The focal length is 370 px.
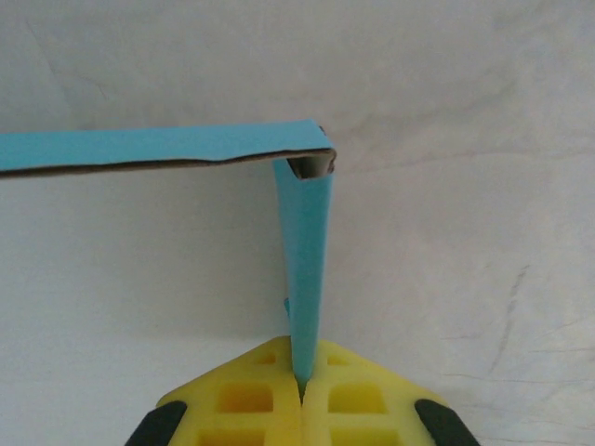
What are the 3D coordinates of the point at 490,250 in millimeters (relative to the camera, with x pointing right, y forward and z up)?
(74, 137, -10)

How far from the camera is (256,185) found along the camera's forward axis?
0.440ft

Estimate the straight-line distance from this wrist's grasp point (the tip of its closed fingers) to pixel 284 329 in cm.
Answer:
5.2

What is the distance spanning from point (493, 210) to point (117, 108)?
142mm

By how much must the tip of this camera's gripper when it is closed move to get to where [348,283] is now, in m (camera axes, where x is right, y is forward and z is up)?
(0.020, 0.048, 0.012)

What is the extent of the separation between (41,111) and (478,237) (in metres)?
0.167

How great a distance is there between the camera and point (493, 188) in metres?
0.133

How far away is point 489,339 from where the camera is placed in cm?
14.4

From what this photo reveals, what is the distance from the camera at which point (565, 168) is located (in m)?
0.131

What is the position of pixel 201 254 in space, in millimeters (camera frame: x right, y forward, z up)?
(-35, 139, -11)

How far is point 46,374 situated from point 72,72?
0.121 meters

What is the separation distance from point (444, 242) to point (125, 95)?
129 mm

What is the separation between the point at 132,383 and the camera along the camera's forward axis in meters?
0.150

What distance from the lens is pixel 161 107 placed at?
0.130 m

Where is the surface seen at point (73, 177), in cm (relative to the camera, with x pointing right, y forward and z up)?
(-8.2, 13.5, 1.8)

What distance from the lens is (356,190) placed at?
13.4 centimetres

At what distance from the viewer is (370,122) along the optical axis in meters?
0.130

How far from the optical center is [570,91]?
0.415 ft

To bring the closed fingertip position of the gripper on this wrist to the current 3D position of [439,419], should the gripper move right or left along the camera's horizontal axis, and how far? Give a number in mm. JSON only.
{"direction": "right", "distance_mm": 22}

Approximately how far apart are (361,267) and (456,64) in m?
0.079

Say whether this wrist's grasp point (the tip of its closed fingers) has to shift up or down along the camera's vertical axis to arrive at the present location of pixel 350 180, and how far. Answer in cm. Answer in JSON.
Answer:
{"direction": "up", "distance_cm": 5.1}

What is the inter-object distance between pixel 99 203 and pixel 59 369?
0.073 metres
